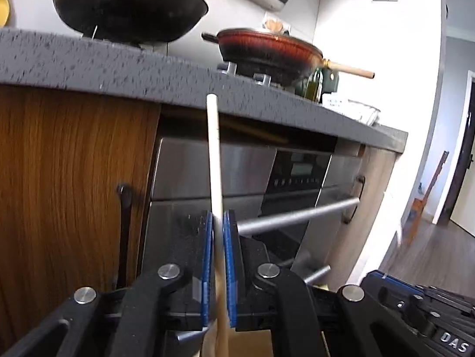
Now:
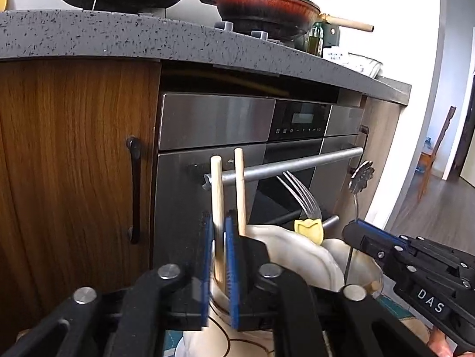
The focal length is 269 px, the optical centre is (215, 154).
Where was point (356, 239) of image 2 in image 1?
moved
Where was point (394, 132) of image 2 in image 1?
[388, 180]
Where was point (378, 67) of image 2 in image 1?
[376, 114]
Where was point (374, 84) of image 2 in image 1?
[372, 133]
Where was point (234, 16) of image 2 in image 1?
[236, 57]
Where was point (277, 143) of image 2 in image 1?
[274, 194]
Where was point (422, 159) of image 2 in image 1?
[414, 205]
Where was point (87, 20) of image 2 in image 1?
[84, 50]
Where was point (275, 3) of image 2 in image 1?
[278, 46]
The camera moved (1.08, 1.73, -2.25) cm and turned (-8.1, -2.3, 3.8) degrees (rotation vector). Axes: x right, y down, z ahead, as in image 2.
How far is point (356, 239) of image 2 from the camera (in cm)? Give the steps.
In image 1: it moved, so can't triangulate
Estimated depth: about 18.0 cm
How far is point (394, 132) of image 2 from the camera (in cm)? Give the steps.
In image 1: (388, 180)
Lens distortion: too large to triangulate
Estimated depth: about 93.4 cm
